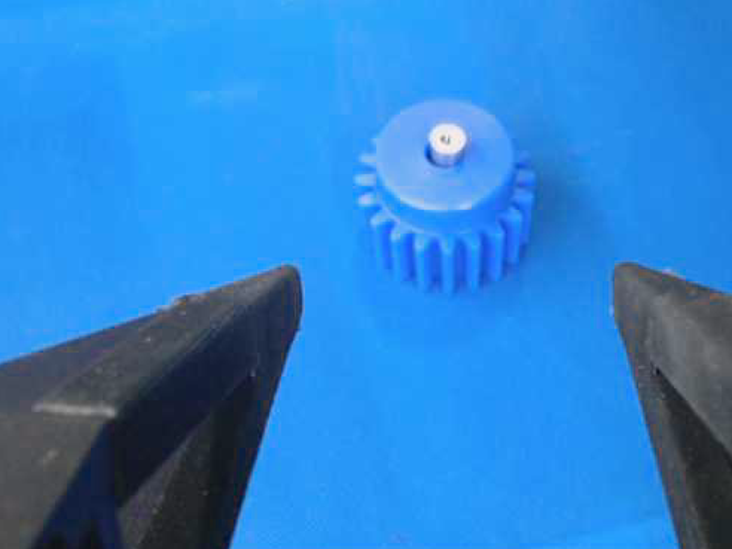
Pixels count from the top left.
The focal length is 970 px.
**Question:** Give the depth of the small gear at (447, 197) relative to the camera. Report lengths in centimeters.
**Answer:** I'd say 32 centimeters.

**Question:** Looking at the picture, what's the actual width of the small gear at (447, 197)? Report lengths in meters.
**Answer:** About 0.06 meters, judging by the image.

